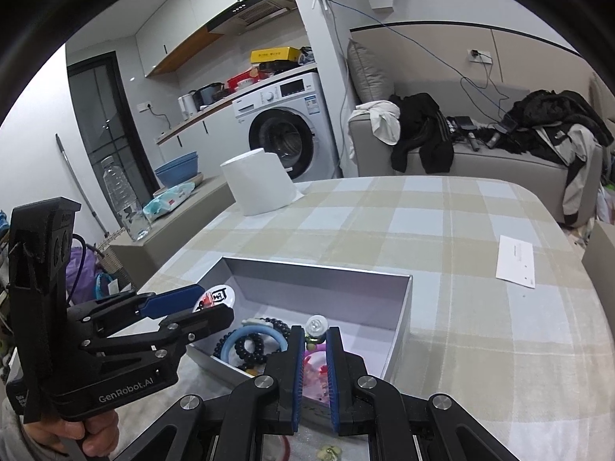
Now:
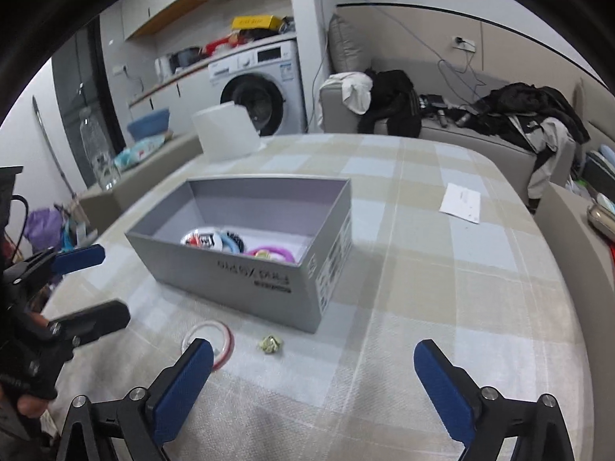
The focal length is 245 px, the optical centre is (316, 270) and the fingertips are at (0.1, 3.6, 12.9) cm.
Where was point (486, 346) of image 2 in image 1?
[537, 437]
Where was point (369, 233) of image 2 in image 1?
[427, 319]
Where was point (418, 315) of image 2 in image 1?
[477, 414]
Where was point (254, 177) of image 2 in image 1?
[304, 265]
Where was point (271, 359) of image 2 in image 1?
out of view
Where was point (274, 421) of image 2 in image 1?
out of view
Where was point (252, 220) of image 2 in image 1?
[302, 304]
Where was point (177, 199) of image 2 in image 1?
[214, 277]
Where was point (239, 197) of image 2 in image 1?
[284, 279]
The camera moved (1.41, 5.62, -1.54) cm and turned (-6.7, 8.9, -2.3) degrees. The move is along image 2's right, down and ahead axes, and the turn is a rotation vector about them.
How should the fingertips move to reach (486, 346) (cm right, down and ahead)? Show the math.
In image 1: (537, 437)
Lens distortion: too large to triangulate
Depth by eye ≈ 13.4 cm
Right of the camera ≈ 11.9 cm
Down from the camera ≈ 5.3 cm
Offset = (right, down, depth) - fingertips = (11.9, 5.3, 13.4) - (0.1, 3.6, 12.9) = (11.8, 1.7, 0.5) cm
Between the fingers? no
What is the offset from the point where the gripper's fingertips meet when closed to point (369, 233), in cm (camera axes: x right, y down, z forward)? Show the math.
In image 1: (427, 319)
Lens distortion: too large to triangulate
Depth by eye ≈ 23.0 cm
Right of the camera ≈ 5.1 cm
Down from the camera ≈ -3.6 cm
Offset = (right, down, depth) - fingertips = (5.1, -3.6, 23.0) - (0.1, 3.6, 12.9) = (5.0, -7.2, 10.1) cm
Between the fingers? no
